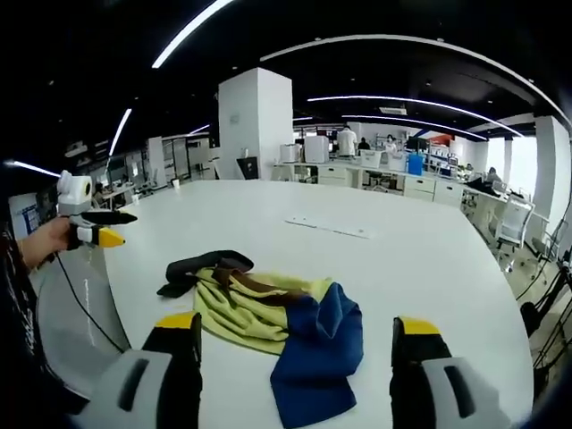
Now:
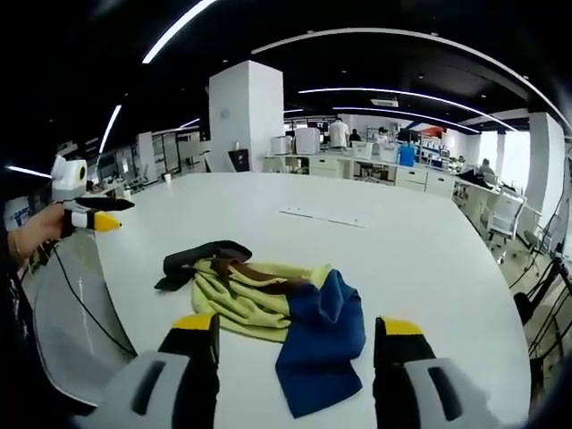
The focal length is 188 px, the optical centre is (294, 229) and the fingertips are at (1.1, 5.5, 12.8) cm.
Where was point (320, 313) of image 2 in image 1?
[317, 327]
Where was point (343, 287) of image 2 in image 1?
[343, 301]
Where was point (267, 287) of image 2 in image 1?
[267, 298]
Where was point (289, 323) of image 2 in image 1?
[286, 336]
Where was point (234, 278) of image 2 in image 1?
[235, 288]
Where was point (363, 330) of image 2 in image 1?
[361, 345]
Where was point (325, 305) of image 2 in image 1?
[323, 319]
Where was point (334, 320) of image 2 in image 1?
[331, 335]
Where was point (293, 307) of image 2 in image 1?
[291, 319]
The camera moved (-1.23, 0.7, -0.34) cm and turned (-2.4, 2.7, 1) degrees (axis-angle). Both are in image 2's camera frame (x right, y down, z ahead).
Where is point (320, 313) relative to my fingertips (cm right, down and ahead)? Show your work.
In image 1: (317, 327)
Lens distortion: too large to triangulate
Estimated depth ≈ 23.2 cm
Right of the camera ≈ 3.4 cm
Down from the camera ≈ 11.2 cm
From the fingertips = (right, down, depth) - fingertips = (3.4, 11.2, 23.2) - (1.1, 5.5, 12.8) = (2.3, 5.7, 10.4) cm
Between the fingers? no
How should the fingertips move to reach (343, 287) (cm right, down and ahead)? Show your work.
In image 1: (343, 301)
Lens distortion: small
Corrected for the turn = (343, 301) rotated by (2.4, -2.7, -1) degrees = (334, 291)
Shift in x = 334 - 343 = -9 px, too small to triangulate
Estimated depth ≈ 29.0 cm
Right of the camera ≈ 7.9 cm
Down from the camera ≈ 9.5 cm
From the fingertips = (right, down, depth) - fingertips = (7.9, 9.5, 29.0) - (1.1, 5.5, 12.8) = (6.8, 4.0, 16.2) cm
Between the fingers? no
